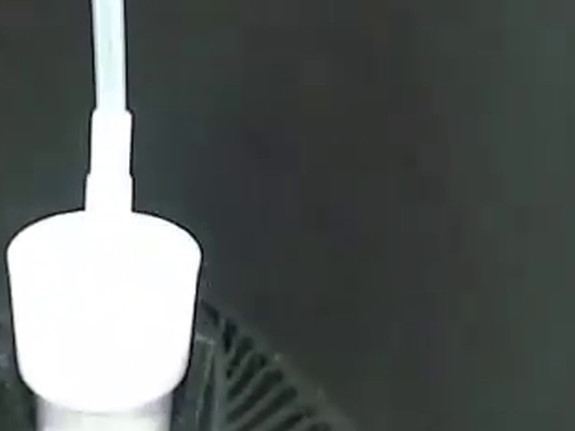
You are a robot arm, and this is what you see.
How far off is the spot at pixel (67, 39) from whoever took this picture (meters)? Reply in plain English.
The spot at pixel (67, 39) appears at a camera distance of 0.224 m.
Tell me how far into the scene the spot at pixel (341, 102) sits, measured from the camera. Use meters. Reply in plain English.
In this image, the depth of the spot at pixel (341, 102) is roughly 0.267 m.
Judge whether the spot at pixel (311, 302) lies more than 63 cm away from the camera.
No
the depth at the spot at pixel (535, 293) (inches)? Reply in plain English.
The estimated depth of the spot at pixel (535, 293) from the camera is 11.9 in.
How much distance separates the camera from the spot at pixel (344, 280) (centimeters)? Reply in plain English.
From where the picture was taken, the spot at pixel (344, 280) is about 26.7 cm away.
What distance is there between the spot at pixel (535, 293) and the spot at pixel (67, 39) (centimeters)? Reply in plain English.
The spot at pixel (67, 39) lies at a distance from the spot at pixel (535, 293) of about 18.0 cm.
